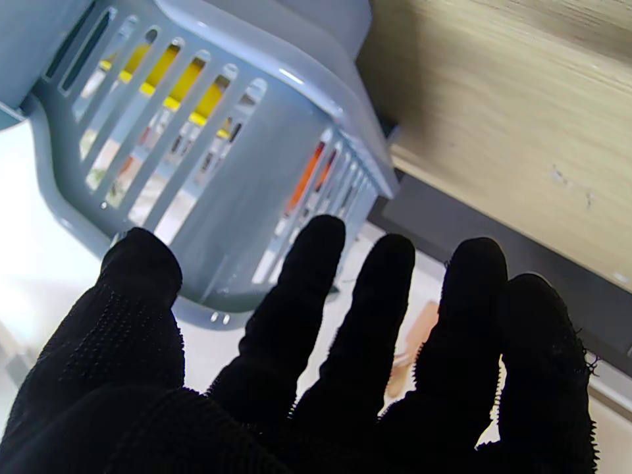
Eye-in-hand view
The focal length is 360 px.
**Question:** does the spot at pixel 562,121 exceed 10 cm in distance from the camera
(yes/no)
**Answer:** Yes

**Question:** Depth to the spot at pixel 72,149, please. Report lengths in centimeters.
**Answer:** 21.1

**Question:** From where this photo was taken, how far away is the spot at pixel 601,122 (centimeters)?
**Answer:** 18.6

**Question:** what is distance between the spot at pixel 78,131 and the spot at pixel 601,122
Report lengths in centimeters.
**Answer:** 29.0

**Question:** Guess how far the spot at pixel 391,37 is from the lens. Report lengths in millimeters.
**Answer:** 225

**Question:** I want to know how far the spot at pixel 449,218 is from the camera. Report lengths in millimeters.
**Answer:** 559

